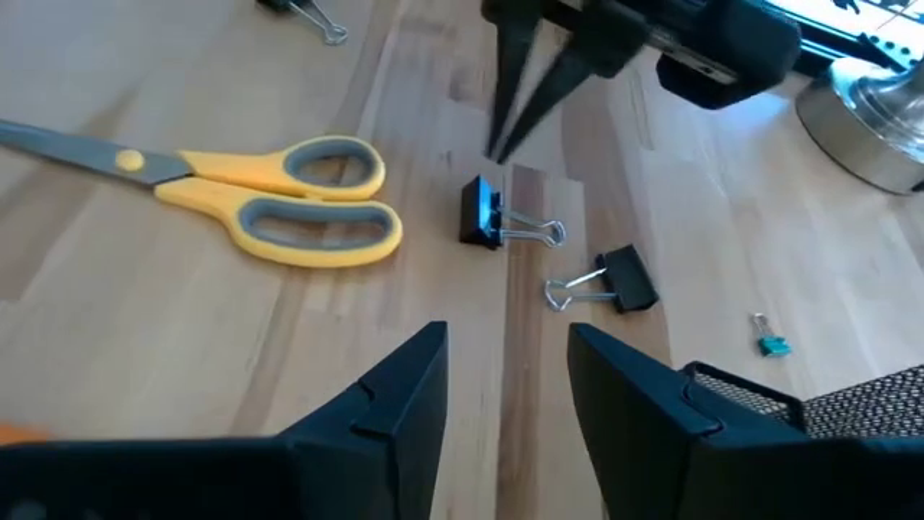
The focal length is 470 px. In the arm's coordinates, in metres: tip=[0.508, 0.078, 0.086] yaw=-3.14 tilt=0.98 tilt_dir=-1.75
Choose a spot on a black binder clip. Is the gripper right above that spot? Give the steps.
Black binder clip: pixel (485, 211)
Spot straight below the gripper: (436, 435)
Error right in the image ≈ 0.016 m
Error up in the image ≈ 0.103 m
Image right, in the arm's axes = (cos(yaw), sin(yaw)) = (cos(-3.14), sin(-3.14)) = (-1.000, -0.002)
Image up, in the arm's axes = (-sin(yaw), cos(yaw)) = (0.002, -1.000)
Move = error right × image right + error up × image up = 0.016 × (-1.000, -0.002) + 0.103 × (0.002, -1.000) = (-0.016, -0.103) m
Goal = tip + move = (0.508, 0.078) + (-0.016, -0.103) = (0.492, -0.025) m
Distance to move = √((-0.016)² + (-0.103)²) = 0.104 m
Lined up (within 0.02 m)? 0.104 ≥ 0.02, so no
